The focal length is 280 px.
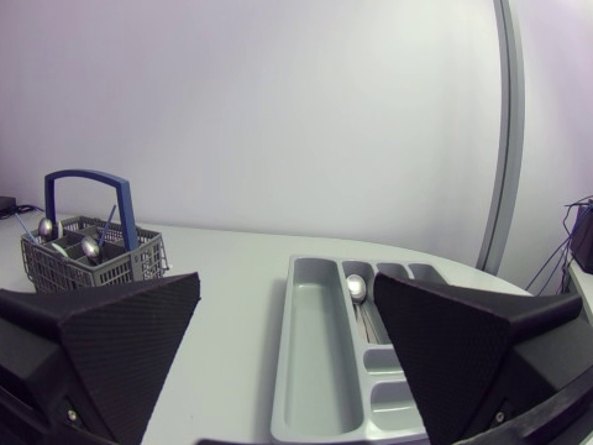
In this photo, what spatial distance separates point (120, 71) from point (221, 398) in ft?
2.968

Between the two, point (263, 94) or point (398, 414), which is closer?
point (398, 414)

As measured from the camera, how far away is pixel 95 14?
0.578m

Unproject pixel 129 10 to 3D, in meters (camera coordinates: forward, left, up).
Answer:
(0.593, 0.544, 0.682)

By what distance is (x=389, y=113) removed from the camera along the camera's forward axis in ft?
2.401

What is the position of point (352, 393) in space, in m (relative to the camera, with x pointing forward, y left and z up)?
(0.246, -0.058, -0.176)

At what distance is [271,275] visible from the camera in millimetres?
558

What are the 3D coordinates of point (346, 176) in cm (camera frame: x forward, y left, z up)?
(78.2, -14.2, 13.1)

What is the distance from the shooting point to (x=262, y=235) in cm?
78.4

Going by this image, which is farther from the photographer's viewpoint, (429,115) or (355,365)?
(429,115)

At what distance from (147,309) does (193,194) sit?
77.4cm

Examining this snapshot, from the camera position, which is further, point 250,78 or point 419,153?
point 419,153

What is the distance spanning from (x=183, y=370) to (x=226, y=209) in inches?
22.22

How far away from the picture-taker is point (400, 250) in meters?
0.739

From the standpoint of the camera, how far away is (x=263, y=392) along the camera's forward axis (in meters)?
0.269

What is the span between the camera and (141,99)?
2.265 feet

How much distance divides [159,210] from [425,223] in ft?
2.724

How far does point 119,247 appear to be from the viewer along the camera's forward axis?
0.334m

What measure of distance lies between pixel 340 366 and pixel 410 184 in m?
0.633

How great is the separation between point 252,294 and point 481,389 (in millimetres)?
455

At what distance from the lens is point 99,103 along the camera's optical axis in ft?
2.234
